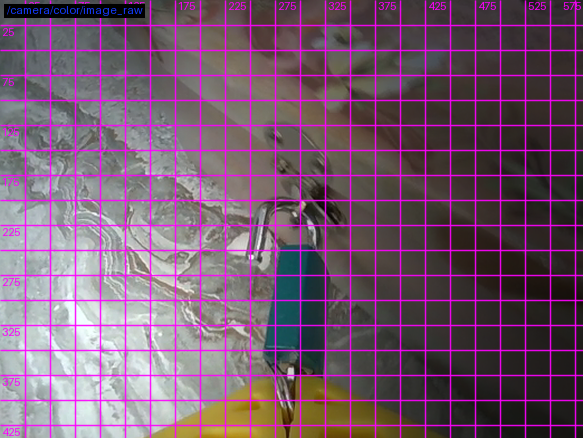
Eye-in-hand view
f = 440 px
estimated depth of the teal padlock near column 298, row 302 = 9 centimetres
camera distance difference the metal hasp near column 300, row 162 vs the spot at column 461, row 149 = 3 centimetres
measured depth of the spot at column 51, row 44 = 34 centimetres
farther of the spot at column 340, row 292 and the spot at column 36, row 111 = the spot at column 36, row 111
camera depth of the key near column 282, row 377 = 8 centimetres
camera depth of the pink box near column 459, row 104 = 9 centimetres
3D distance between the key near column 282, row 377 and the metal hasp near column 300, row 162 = 5 centimetres
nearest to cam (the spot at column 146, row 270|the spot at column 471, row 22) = the spot at column 471, row 22
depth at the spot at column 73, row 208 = 22 centimetres
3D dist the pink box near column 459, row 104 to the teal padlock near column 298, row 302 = 5 centimetres
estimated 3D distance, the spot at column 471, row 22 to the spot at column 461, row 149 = 4 centimetres
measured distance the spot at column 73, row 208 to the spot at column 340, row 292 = 15 centimetres
